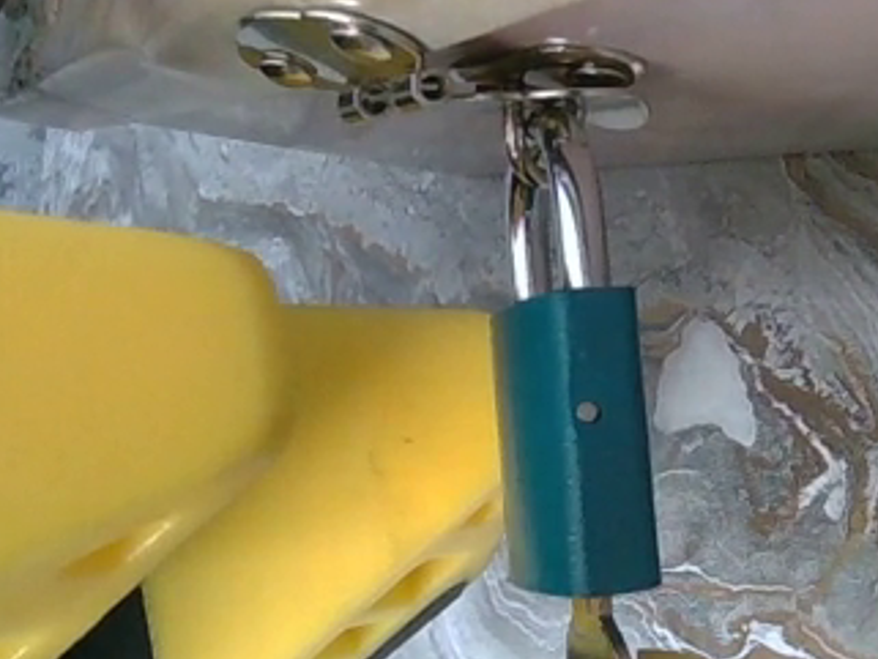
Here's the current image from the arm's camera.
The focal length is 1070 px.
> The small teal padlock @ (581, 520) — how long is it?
Probably 44 mm.
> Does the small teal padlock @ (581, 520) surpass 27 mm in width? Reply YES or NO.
NO
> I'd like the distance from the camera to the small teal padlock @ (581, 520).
84 mm.
